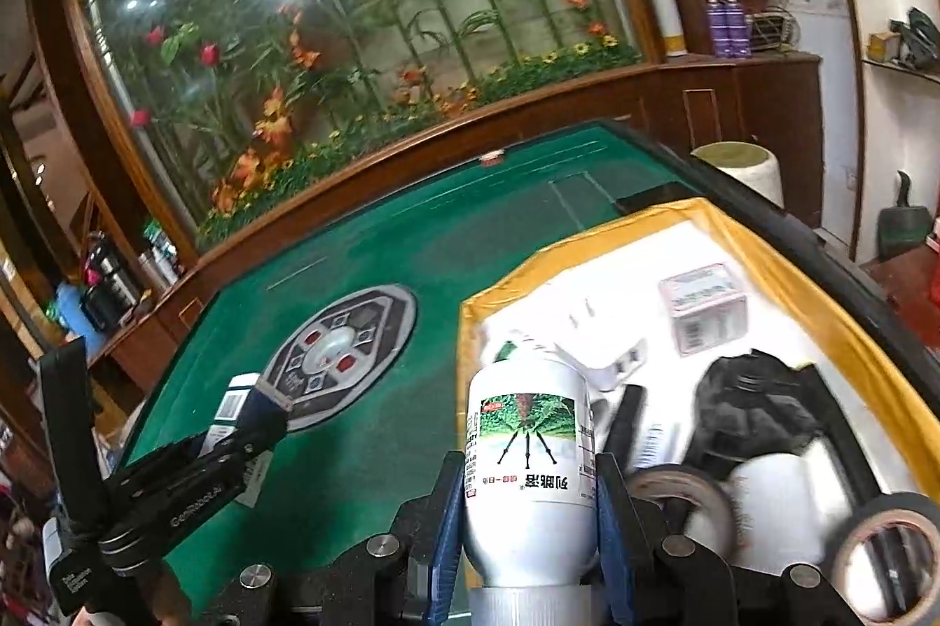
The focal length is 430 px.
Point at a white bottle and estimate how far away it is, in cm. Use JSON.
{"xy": [530, 538], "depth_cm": 8.8}
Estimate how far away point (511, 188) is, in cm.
52.8
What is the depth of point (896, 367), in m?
0.182
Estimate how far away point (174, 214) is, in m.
1.114
